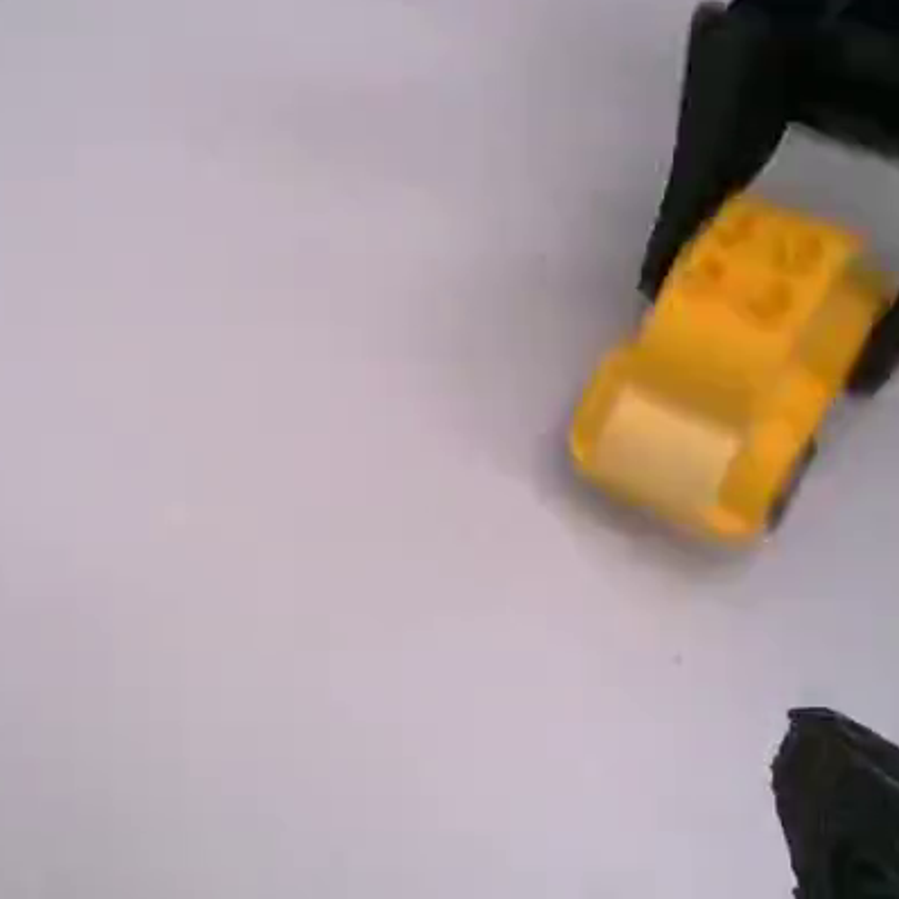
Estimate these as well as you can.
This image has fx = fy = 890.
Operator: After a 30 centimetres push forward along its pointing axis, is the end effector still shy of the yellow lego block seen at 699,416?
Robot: Nope
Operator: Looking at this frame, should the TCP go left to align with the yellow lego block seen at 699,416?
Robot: Nope
